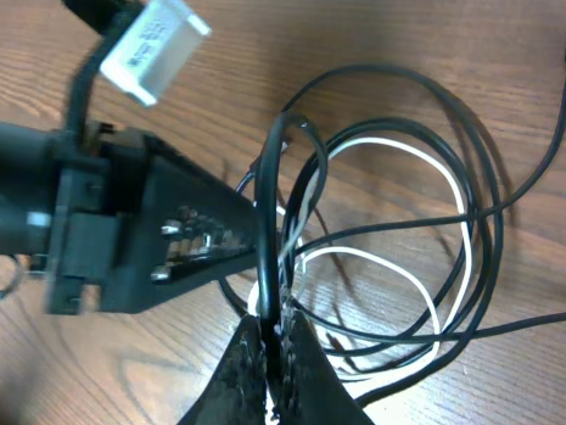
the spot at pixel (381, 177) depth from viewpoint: 12.0in
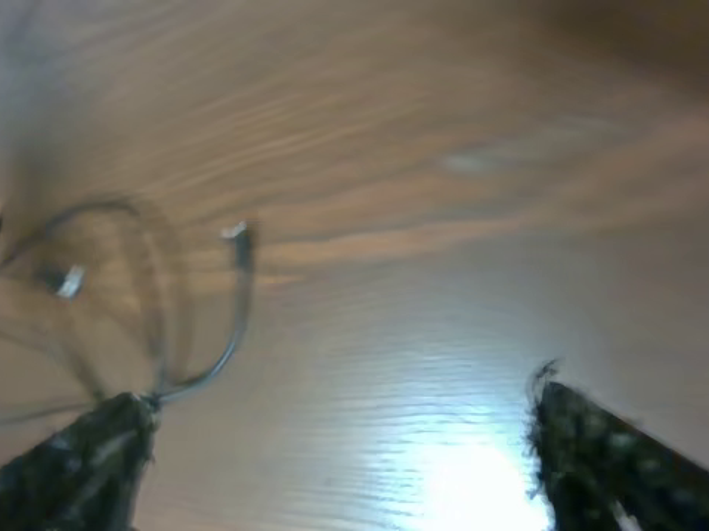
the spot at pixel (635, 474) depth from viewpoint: 2.8in
